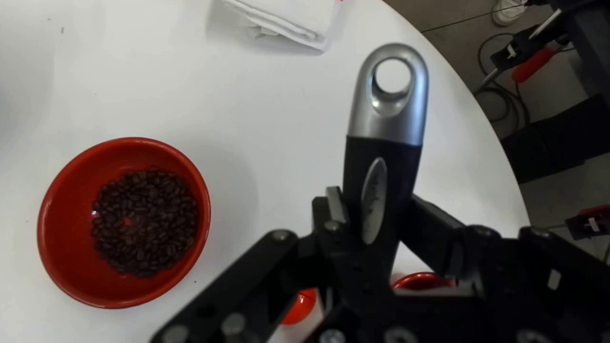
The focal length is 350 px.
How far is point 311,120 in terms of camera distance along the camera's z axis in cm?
42.5

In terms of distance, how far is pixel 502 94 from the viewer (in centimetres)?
130.6

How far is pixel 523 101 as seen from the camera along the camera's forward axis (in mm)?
1299

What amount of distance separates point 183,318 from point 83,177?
0.337 m

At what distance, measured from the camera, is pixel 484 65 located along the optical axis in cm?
135.8

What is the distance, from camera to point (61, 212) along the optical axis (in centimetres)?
34.8

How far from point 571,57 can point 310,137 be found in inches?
55.41

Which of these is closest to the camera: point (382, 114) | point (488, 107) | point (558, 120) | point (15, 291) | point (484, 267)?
point (484, 267)

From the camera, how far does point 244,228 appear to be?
15.40 inches

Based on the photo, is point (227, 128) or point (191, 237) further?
point (227, 128)

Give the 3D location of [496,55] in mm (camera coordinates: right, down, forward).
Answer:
(223, -134, 406)

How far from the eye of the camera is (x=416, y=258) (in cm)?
38.5

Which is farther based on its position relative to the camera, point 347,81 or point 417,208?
point 347,81

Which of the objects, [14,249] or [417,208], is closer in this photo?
[417,208]

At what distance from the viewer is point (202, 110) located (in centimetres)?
42.6

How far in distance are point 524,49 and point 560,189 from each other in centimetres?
102.5

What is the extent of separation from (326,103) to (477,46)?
1.224 metres

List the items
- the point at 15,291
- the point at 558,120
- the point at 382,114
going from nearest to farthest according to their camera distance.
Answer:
the point at 382,114
the point at 15,291
the point at 558,120

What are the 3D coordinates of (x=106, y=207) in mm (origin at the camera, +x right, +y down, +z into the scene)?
(-216, 40, 382)

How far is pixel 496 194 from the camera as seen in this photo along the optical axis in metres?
0.403

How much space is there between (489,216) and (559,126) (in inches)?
8.23

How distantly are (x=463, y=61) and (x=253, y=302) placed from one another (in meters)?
1.497

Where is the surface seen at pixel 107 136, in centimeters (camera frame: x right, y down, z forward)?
(-23.3, -4.1, 41.5)
